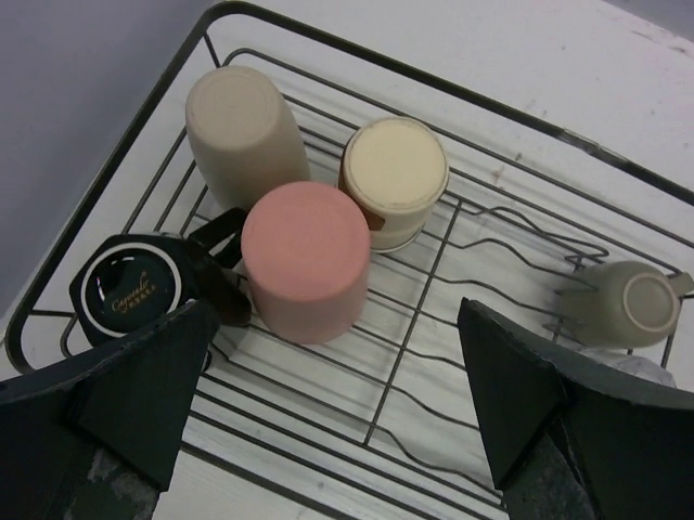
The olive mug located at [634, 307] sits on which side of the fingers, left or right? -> right
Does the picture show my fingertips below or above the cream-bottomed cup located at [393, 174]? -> below
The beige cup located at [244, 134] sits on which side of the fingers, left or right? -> left
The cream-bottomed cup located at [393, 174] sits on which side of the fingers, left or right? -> right
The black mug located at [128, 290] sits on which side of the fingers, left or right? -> left
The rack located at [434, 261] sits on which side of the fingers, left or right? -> right
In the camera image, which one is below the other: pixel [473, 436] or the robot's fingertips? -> pixel [473, 436]
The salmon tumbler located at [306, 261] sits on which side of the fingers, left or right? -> left
